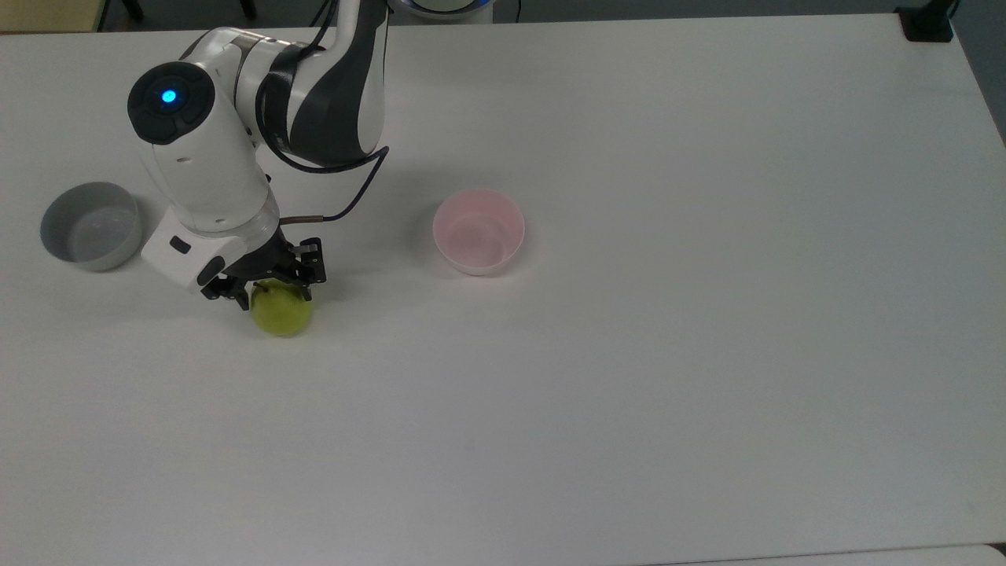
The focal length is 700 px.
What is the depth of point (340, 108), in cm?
59.3
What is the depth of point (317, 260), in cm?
77.3
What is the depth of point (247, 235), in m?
0.655
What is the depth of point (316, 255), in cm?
76.8
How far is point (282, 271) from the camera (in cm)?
77.6
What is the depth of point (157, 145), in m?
0.538
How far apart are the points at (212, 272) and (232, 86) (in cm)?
17.3
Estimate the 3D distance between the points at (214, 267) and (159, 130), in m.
0.156
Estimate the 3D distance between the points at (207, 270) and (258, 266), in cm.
7.6
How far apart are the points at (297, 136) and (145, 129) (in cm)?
12.0
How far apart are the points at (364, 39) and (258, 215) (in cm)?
18.7
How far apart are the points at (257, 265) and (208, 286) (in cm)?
10.1
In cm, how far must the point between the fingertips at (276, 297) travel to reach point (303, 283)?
6.3
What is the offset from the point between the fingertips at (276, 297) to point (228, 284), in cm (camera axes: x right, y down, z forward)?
-3.9, -1.6, -5.0
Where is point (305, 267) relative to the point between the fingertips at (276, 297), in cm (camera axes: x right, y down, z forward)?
4.5, -3.6, -3.3
